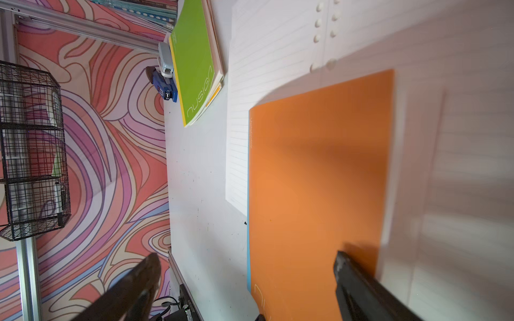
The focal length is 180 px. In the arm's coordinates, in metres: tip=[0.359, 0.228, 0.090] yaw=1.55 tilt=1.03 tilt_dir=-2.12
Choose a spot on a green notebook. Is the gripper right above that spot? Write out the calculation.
Green notebook: at (195, 52)
Spot straight below the gripper: (331, 231)
Error right in the picture ≈ -0.240 m
Error up in the picture ≈ 0.224 m
Picture right, in the arm's axes = (cos(yaw), sin(yaw)) = (cos(1.55), sin(1.55)) = (0.021, 1.000)
Picture up, in the arm's axes = (-sin(yaw), cos(yaw)) = (-1.000, 0.021)
Move = error right × picture right + error up × picture up = -0.240 × (0.021, 1.000) + 0.224 × (-1.000, 0.021) = (-0.229, -0.235) m
Target = tip + move = (0.359, 0.228) + (-0.229, -0.235) = (0.130, -0.007) m
Length of the move = √((-0.229)² + (-0.235)²) = 0.328 m
Lined up (within 0.02 m)? 0.328 ≥ 0.02, so no
